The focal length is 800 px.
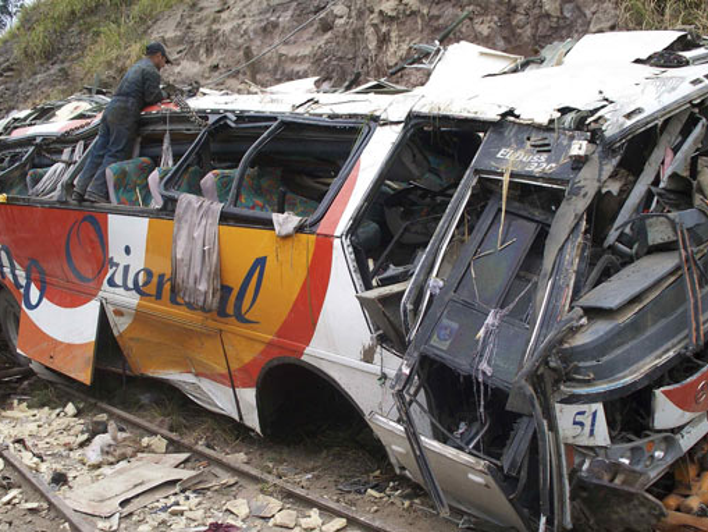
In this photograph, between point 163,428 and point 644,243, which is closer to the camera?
point 644,243

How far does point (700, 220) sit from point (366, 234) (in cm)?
187

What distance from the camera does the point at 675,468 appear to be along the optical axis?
395 centimetres

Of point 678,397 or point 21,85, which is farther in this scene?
point 21,85

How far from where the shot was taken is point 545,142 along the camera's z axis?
375 cm

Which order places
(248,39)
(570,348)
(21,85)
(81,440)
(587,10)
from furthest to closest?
(21,85) → (248,39) → (587,10) → (81,440) → (570,348)

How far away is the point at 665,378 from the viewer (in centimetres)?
368

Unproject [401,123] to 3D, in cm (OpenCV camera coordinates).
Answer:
(26, -79, 443)

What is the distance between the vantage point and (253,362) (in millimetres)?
4968

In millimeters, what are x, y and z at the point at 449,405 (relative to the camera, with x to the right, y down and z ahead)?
(471, 686, 3899)

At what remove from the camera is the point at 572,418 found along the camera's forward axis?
10.7 ft

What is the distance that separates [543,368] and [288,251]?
1818mm

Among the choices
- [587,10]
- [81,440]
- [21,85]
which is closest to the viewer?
[81,440]

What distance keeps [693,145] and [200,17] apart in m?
12.5

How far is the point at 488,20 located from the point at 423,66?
177 inches

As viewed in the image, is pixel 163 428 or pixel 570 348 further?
pixel 163 428

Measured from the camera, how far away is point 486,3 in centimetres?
983

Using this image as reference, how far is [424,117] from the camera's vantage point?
4.32 meters

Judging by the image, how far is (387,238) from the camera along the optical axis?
16.9ft

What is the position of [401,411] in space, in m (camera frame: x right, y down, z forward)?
(0.21, 0.65, 3.58)

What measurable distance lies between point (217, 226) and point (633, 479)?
2.82 m

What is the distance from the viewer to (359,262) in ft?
13.9

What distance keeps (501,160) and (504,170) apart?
7 cm
